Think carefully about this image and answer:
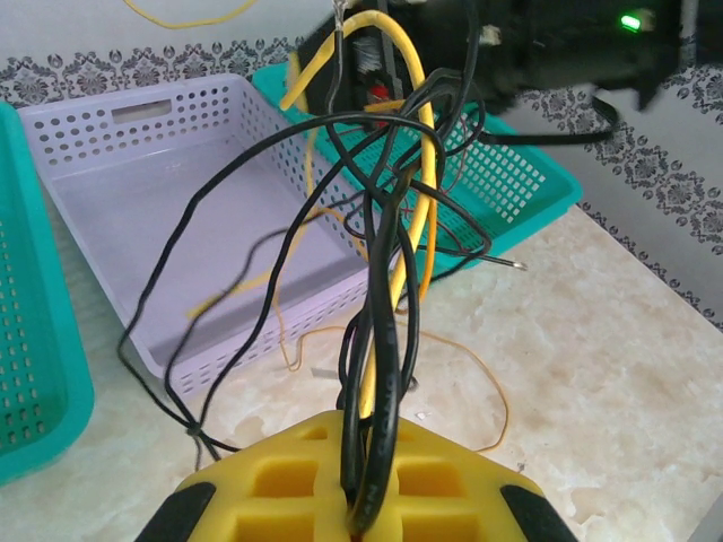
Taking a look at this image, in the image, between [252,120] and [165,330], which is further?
[252,120]

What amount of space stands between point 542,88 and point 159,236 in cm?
40.0

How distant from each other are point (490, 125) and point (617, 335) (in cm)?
30.6

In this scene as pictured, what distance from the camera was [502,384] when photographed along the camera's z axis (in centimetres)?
45.6

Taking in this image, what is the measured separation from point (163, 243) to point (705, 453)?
60.7cm

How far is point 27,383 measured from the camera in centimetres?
35.5

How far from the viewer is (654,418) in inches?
18.48

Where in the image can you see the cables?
(382, 282)

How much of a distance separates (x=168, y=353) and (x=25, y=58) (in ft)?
1.13

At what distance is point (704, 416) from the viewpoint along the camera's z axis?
1.593ft

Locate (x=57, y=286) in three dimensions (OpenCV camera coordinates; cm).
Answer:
(-20.3, 0.8, 30.1)

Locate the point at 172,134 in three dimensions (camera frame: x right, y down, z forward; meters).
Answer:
(-0.224, -0.173, 0.546)

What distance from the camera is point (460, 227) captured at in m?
0.58

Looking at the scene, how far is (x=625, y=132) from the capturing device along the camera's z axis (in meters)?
0.67

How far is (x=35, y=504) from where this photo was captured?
31.1 cm

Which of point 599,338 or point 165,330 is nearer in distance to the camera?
point 165,330

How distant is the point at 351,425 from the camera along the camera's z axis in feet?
0.24

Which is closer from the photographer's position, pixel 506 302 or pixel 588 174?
pixel 506 302

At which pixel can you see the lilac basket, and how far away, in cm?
(102, 136), 49.2 cm
